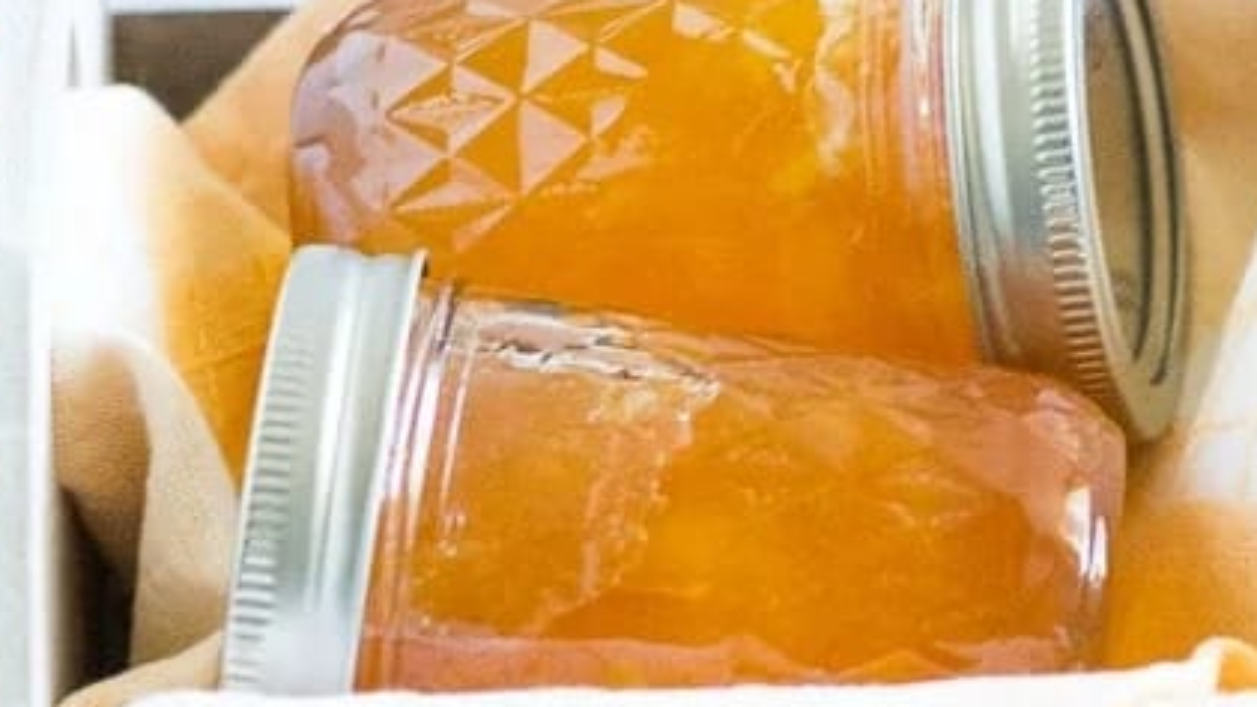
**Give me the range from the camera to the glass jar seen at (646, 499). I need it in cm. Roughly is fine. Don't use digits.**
Sixty-seven centimetres.

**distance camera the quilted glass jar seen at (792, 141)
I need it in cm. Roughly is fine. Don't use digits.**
Seventy-one centimetres.

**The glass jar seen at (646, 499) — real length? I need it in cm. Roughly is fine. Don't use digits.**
Nine centimetres.

